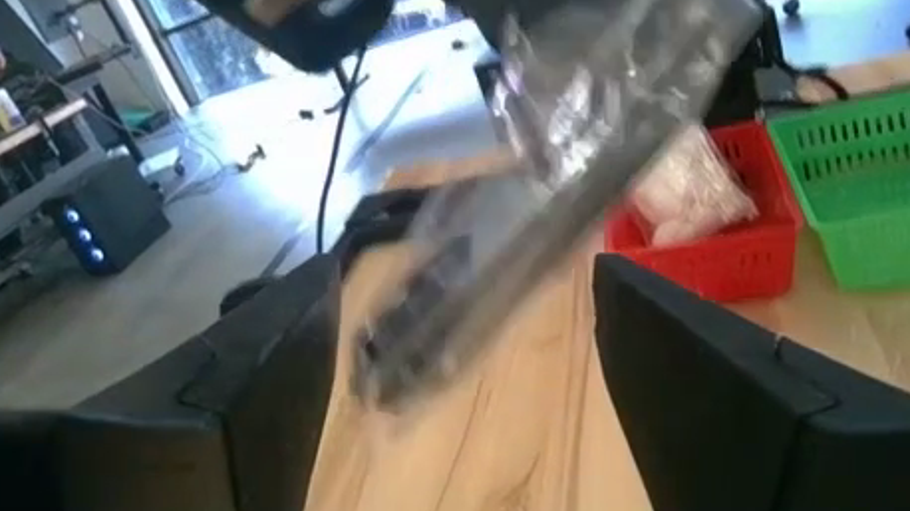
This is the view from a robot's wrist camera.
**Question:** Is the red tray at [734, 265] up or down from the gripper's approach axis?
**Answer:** Down

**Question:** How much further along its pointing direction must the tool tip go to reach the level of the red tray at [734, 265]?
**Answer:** Around 251 mm

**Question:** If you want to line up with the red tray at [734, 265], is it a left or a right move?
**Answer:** Right

